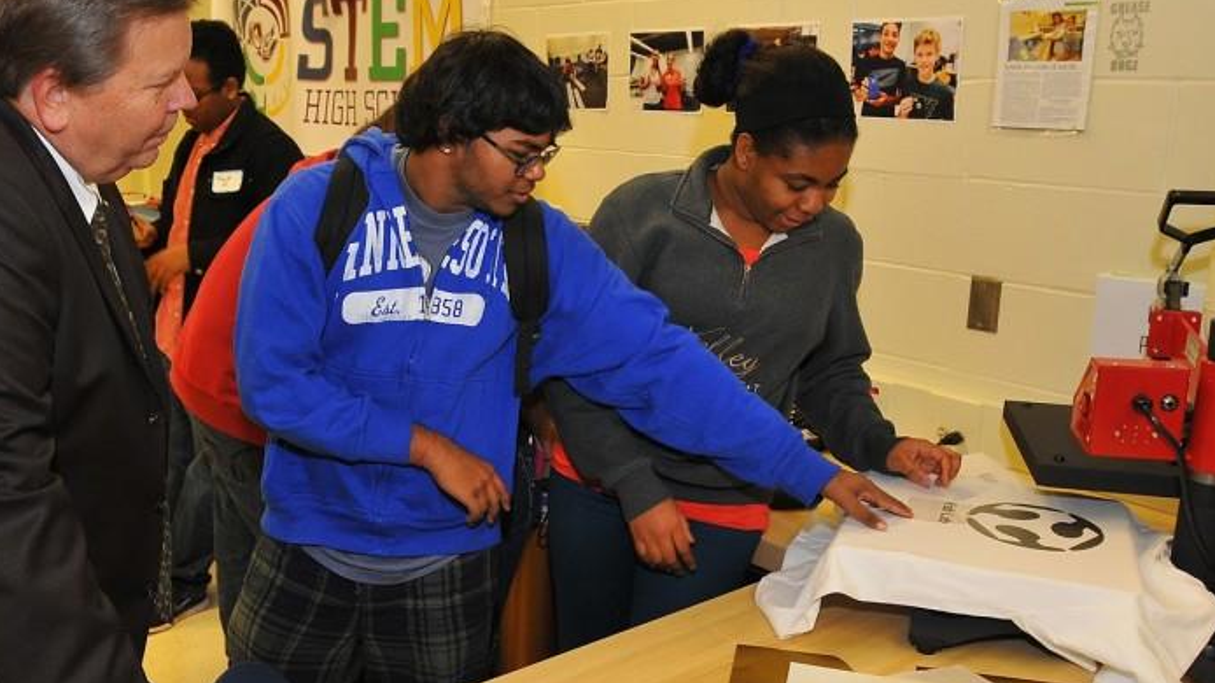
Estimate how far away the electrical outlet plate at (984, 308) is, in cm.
239.8
